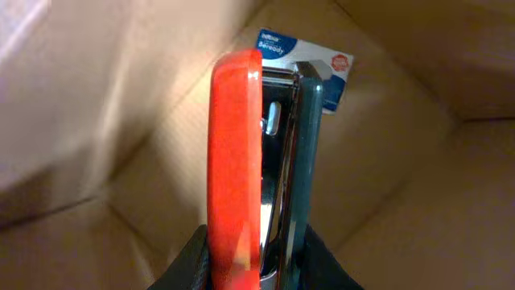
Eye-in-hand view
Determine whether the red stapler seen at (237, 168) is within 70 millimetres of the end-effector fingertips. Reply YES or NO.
YES

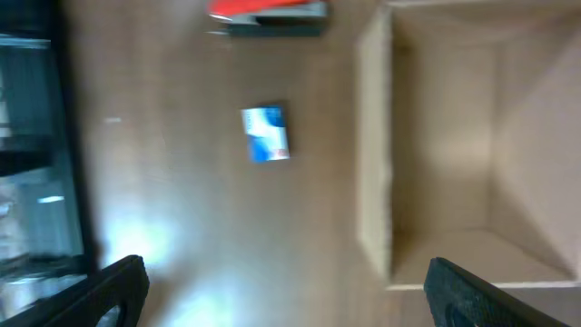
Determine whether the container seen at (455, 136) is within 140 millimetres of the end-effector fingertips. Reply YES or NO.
NO

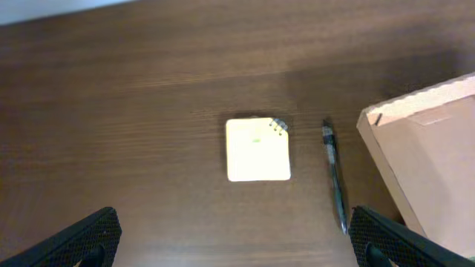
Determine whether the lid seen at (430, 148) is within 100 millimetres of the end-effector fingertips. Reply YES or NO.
NO

